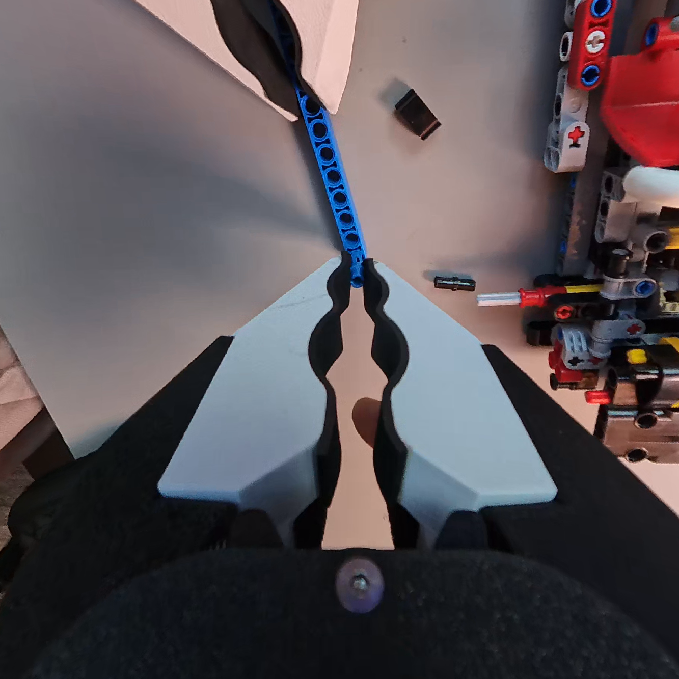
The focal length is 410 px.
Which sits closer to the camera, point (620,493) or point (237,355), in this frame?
Point (620,493)
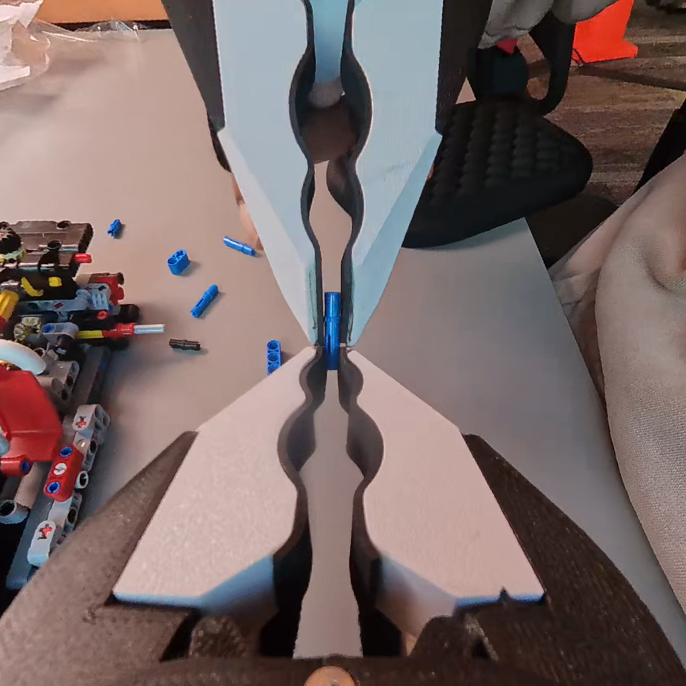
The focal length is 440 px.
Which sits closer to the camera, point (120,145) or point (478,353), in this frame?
Point (478,353)
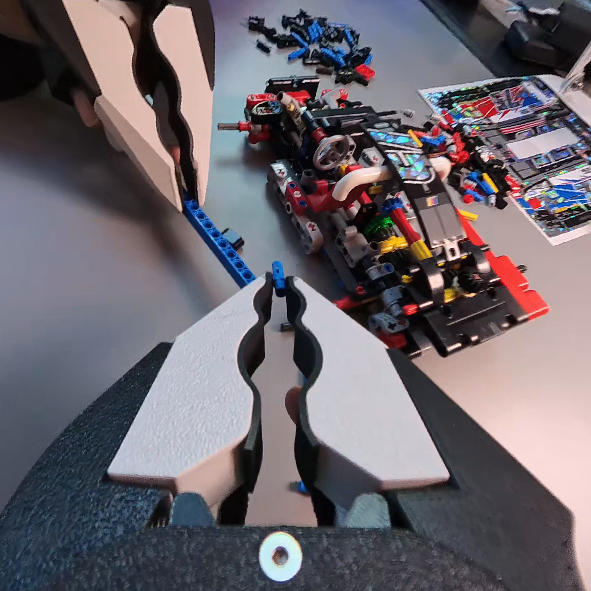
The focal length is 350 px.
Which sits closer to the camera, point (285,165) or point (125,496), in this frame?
Point (125,496)
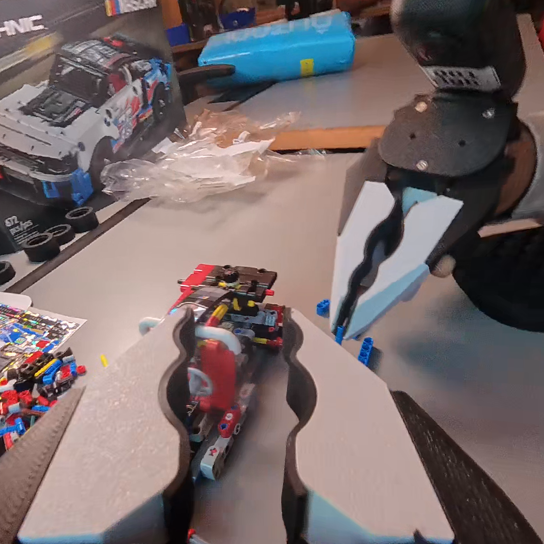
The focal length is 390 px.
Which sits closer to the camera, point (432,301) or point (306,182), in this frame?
Point (432,301)
